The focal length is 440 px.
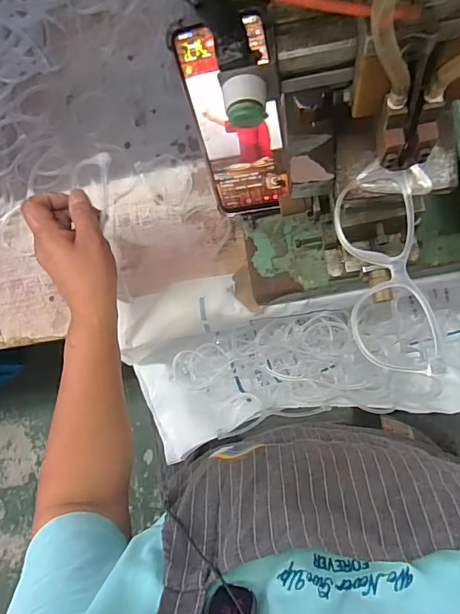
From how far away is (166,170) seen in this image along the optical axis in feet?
1.718

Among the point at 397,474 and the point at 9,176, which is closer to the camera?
the point at 397,474

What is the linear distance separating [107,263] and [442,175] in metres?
0.278

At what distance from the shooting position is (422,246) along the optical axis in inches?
16.59

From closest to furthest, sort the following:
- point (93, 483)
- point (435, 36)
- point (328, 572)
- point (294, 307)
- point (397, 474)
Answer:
point (435, 36) < point (328, 572) < point (397, 474) < point (93, 483) < point (294, 307)

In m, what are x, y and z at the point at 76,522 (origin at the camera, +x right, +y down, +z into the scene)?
(-0.121, 0.170, 0.335)

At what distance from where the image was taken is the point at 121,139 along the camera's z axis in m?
0.542

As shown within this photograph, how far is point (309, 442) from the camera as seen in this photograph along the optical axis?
33.9cm

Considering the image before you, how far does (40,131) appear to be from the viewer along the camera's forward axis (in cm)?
55.2

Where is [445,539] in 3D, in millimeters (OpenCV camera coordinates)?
(123, 133, 237)

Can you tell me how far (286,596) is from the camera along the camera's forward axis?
0.227 meters

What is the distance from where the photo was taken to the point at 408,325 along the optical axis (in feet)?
1.994

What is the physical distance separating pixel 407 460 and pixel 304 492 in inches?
3.17

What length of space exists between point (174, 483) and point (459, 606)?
0.684 feet

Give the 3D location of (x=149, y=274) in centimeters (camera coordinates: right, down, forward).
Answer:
(-9.3, -3.7, 51.3)

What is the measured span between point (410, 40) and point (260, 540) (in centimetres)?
26.2

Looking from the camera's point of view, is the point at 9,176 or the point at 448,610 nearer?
the point at 448,610

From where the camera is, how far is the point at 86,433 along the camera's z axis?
1.283ft

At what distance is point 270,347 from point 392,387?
163 mm

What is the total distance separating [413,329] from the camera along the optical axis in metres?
0.613

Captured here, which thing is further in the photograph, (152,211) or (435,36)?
(152,211)

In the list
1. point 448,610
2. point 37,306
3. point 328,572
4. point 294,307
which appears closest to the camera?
point 448,610

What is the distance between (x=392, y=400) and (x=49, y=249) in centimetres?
42.1
